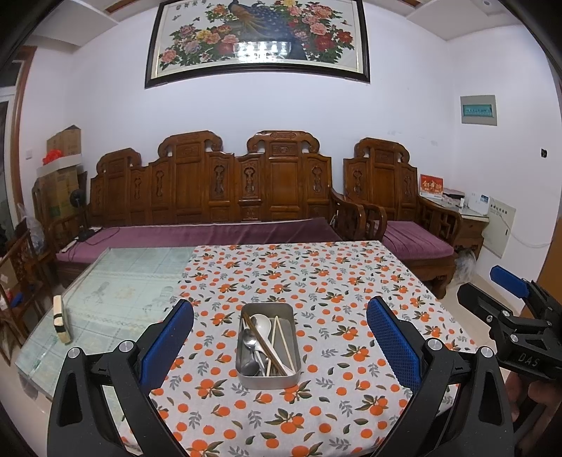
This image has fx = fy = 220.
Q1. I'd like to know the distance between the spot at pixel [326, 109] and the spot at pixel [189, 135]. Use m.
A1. 1.05

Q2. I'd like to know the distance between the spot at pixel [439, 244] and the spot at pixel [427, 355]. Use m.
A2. 1.46

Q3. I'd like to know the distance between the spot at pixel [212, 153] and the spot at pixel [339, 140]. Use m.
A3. 0.96

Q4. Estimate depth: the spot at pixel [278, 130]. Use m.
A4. 1.43

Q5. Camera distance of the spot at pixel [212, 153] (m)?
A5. 1.44

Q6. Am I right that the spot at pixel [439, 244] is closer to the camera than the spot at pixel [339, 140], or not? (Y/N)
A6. Y

